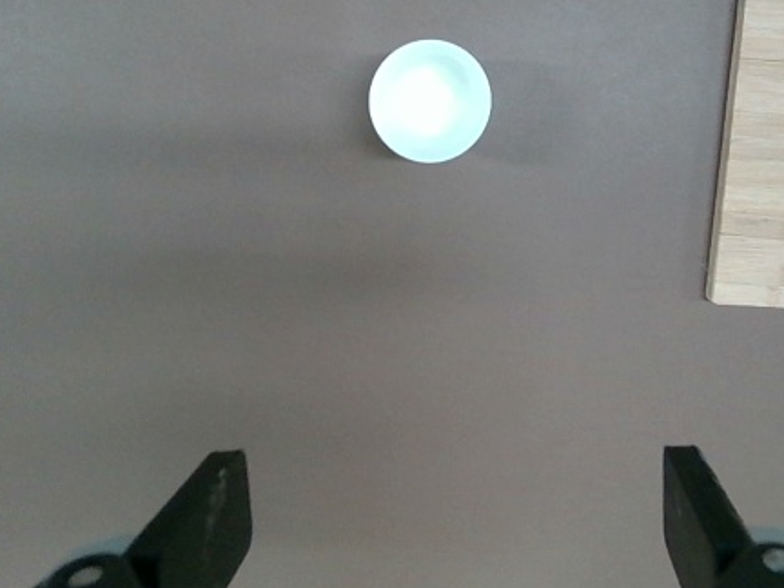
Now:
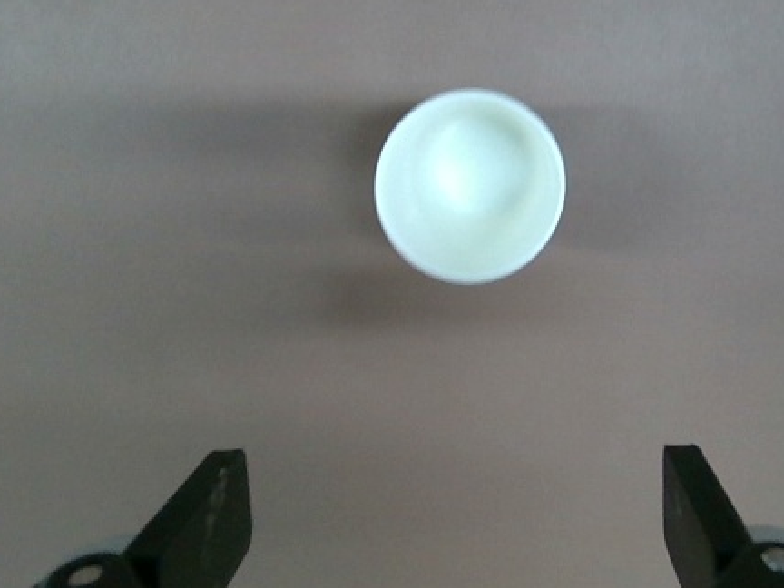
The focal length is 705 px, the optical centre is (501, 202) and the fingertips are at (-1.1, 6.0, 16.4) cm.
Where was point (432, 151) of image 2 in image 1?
[404, 79]
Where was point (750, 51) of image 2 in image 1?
[618, 28]
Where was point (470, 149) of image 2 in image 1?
[429, 80]
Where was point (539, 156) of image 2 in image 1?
[475, 85]
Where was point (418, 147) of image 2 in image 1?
[395, 76]
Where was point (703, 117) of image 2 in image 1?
[586, 71]
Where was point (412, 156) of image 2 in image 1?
[391, 82]
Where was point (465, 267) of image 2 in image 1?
[424, 152]
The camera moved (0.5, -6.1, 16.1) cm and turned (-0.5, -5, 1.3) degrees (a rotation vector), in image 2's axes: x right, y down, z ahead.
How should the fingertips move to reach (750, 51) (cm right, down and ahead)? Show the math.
Match in image 1: (618, 28)
Lens distortion: small
Corrected for the turn = (618, 28) rotated by (0.5, 5, -1.3) degrees = (678, 15)
Disparity in x = 678 - 750 = -72 px
Pixels from centre = 678 - 501 = 177 px
Depth = (focal length × move right - pixels from centre × move ahead) / disparity = (705 × 0.5 - 177 × 16.1) / (-72) = (352.5 - 2849.7) / (-72) = -2497.2 / (-72) = 34.7 cm
Right of the camera = (x - centre x) × depth / focal length = (750 - 501) × 34.7 / 705 = 12.3 cm
Down from the camera = (y - centre y) × depth / focal length = (51 - 202) × 34.7 / 705 = -7.4 cm
From the fingertips = (right, down, depth) - fingertips = (12.3, -7.4, 34.7) - (-1.1, 6.0, 16.4) = (13.4, -13.4, 18.3) cm
Between the fingers? no
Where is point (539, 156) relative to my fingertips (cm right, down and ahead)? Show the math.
Match in image 1: (475, 85)
Lens distortion: small
Corrected for the turn = (475, 85) rotated by (0.5, 5, -1.3) degrees = (534, 79)
Disparity in y = 79 - 156 = -77 px
Pixels from centre = 79 - 202 = -123 px
Depth = (focal length × move down - pixels from centre × move ahead) / disparity = (705 × (-6.1) - (-123) × 16.1) / (-77) = (-4300.5 - (-1980.3)) / (-77) = -2320.2 / (-77) = 30.1 cm
Right of the camera = (x - centre x) × depth / focal length = (539 - 501) × 30.1 / 705 = 1.6 cm
Down from the camera = (y - centre y) × depth / focal length = (156 - 202) × 30.1 / 705 = -2.0 cm
From the fingertips = (right, down, depth) - fingertips = (1.6, -2.0, 30.1) - (-1.1, 6.0, 16.4) = (2.7, -8.0, 13.7) cm
Between the fingers? no
